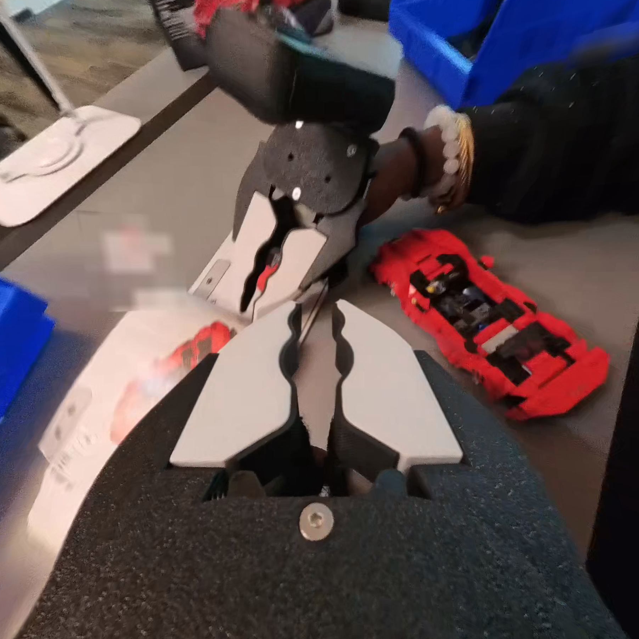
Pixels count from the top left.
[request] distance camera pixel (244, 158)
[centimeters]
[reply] 36cm
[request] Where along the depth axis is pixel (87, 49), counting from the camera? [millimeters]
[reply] 2369mm
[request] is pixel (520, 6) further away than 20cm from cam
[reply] yes
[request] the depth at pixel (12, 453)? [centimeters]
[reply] 22cm
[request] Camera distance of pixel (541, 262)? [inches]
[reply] 10in
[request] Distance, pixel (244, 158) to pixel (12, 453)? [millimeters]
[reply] 368mm
